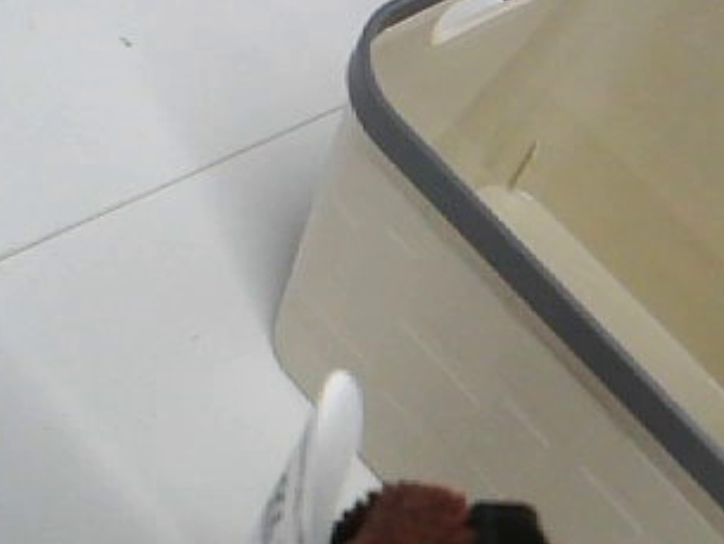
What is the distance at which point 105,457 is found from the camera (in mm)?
559

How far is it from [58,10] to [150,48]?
0.056 metres

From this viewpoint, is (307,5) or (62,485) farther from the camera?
(307,5)

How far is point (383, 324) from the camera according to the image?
1.700 feet

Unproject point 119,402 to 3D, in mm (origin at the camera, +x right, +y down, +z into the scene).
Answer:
(-116, 63, 576)

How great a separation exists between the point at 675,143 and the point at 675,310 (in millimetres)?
108

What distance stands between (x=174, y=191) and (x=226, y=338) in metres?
0.096

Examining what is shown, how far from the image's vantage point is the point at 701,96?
0.619 m

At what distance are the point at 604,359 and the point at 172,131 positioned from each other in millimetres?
347

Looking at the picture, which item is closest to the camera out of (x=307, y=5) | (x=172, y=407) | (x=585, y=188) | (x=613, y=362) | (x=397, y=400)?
(x=613, y=362)

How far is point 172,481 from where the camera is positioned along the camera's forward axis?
56.2 cm

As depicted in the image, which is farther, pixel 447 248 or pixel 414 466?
pixel 414 466

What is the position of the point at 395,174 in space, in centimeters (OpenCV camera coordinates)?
(1.3, -3.8, 45.6)

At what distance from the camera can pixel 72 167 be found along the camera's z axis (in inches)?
25.41

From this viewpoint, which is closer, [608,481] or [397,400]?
[608,481]

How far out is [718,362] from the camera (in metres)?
0.686

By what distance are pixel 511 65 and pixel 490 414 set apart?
0.218 metres

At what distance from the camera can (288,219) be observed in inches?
26.39

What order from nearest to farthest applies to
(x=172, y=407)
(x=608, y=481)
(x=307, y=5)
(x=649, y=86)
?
(x=608, y=481) < (x=172, y=407) < (x=649, y=86) < (x=307, y=5)

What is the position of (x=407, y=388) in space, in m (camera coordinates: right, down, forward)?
(0.020, 0.053, 0.529)

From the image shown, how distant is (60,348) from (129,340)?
3.3 centimetres

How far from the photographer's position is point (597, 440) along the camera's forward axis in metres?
0.441

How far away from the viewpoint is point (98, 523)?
54.0 cm
